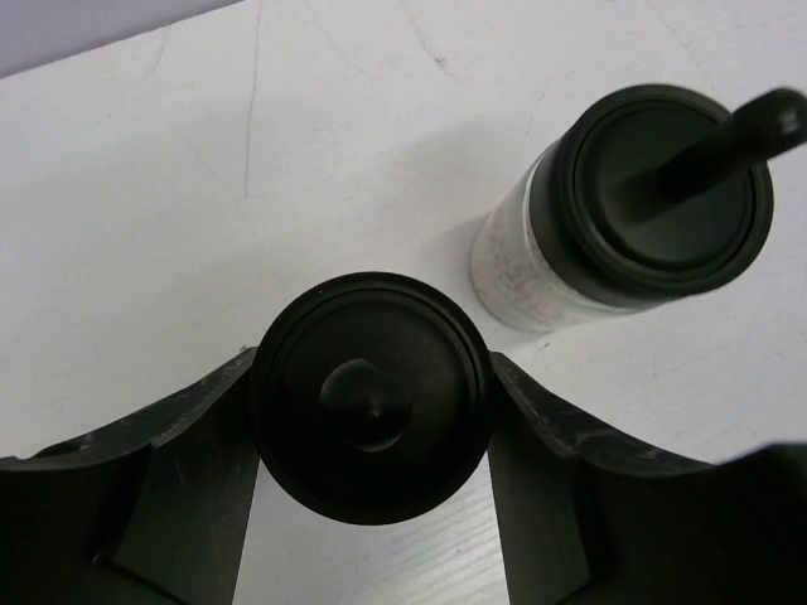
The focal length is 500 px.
**Question:** The black round cap at (371, 416): how wide?
**Answer:** 59mm wide.

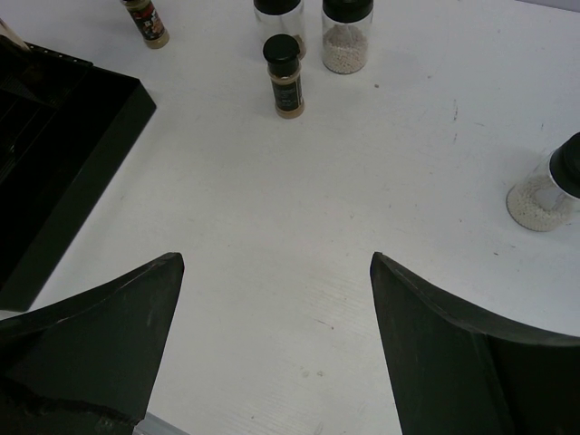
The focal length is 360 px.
**Question:** The wide round black cap at (281, 49): how wide?
**Answer:** 37mm wide.

